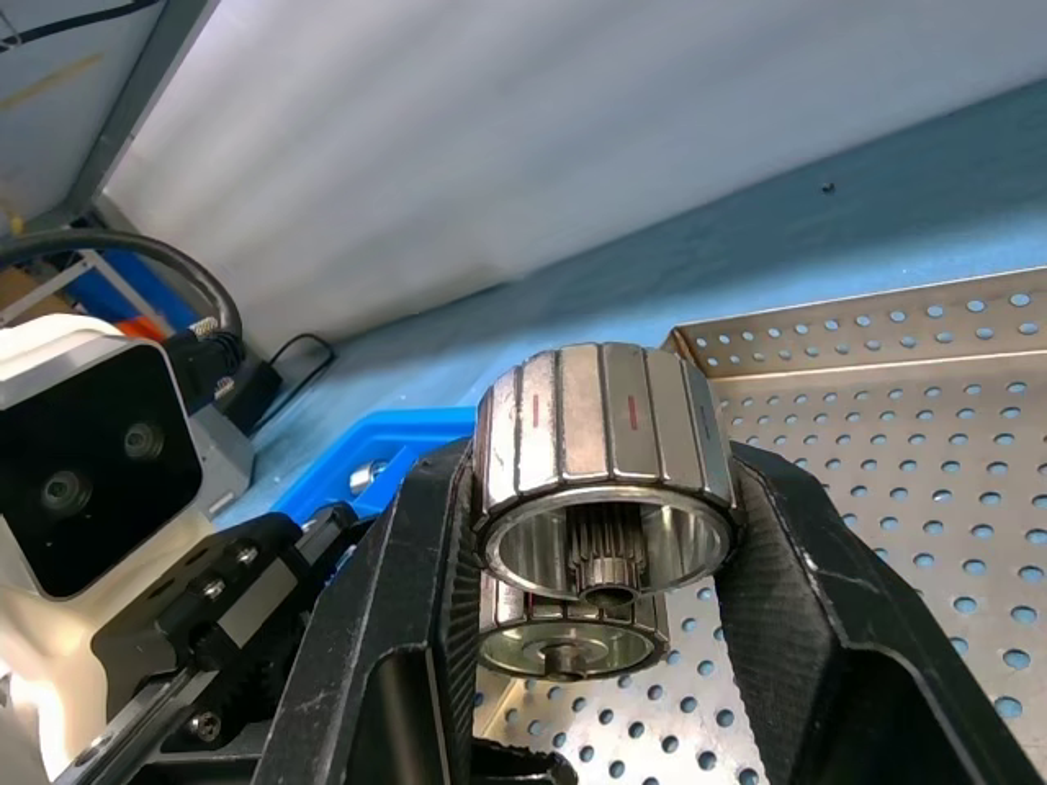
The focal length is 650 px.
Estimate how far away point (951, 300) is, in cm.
26.5
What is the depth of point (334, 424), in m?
0.72
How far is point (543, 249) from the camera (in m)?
0.70
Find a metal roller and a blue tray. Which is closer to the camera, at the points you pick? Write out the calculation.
Metal roller: at (606, 475), depth ≈ 7.1 cm
Blue tray: at (395, 437), depth ≈ 46.6 cm
Comparison: 7.1 < 46.6
Answer: metal roller
